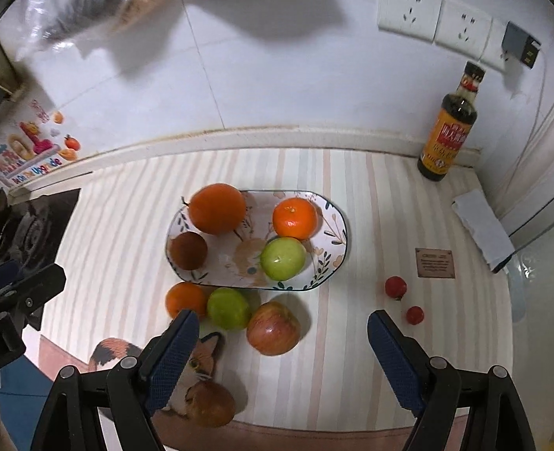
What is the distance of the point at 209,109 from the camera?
40.0 centimetres

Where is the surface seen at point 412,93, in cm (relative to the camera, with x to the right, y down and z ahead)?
(22.1, -22.6, 31.4)

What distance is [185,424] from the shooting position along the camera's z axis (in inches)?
9.48

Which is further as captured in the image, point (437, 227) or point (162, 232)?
point (162, 232)

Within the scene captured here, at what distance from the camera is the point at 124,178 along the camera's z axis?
1.592 feet

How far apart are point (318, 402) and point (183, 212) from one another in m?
0.349

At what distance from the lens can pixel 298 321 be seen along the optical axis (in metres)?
0.280

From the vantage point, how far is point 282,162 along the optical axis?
0.439m

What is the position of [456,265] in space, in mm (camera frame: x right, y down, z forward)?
(291, 58, 310)

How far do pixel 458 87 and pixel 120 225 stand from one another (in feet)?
2.135

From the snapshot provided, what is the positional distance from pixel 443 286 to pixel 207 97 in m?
0.498

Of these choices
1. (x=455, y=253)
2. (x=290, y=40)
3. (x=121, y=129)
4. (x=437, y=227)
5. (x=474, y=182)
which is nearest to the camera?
(x=290, y=40)

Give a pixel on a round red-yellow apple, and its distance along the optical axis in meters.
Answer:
(273,328), 0.250 meters

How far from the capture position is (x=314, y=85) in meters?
0.342

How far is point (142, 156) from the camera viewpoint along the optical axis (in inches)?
19.48

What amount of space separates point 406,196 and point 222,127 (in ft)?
1.194

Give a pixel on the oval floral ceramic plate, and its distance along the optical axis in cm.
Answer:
(335,235), 33.9 cm

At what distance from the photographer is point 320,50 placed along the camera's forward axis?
28.3 cm

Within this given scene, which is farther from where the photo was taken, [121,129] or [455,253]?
[121,129]
